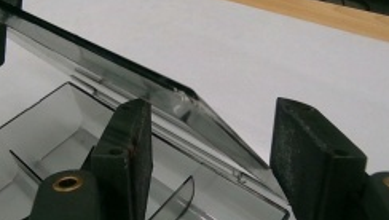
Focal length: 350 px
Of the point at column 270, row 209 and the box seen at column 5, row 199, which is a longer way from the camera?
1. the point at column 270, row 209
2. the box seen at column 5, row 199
2.
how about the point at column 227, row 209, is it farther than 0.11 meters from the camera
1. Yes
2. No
1.
